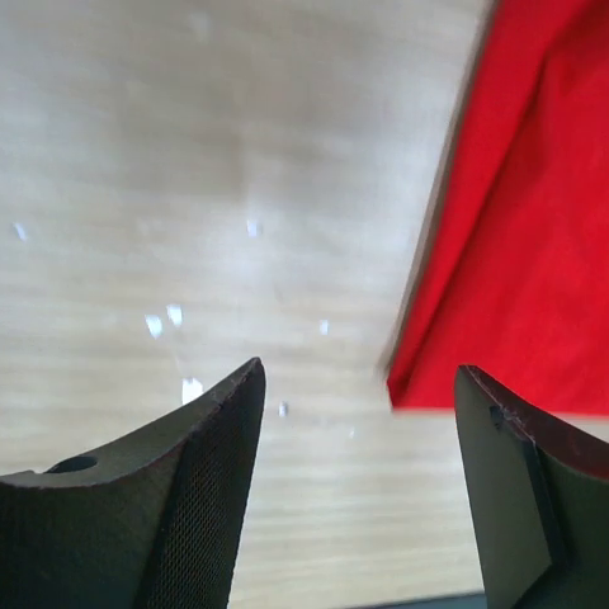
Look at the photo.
If the robot turns its camera a little to the right, does the small white scrap @ (154, 322) move toward the middle of the view? no
Going to the small white scrap @ (154, 322) and then back again, does the gripper move rightward first, in the camera's view? no
